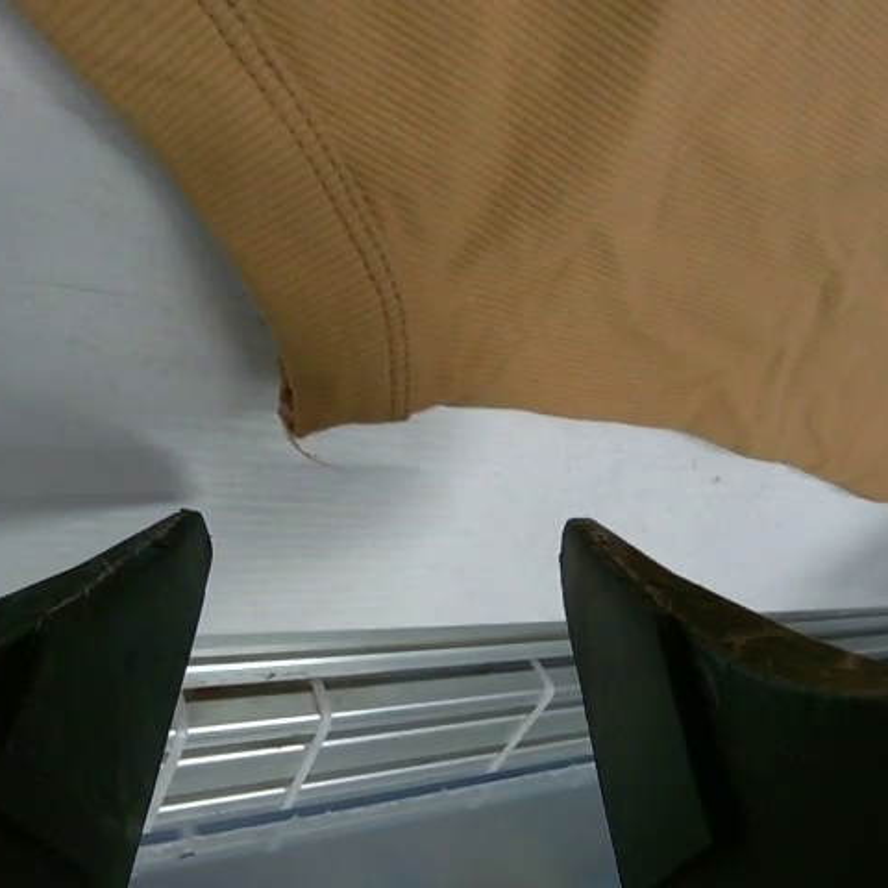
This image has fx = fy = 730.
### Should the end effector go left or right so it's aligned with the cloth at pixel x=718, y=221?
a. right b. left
a

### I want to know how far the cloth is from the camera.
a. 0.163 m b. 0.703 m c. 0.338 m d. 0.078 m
a

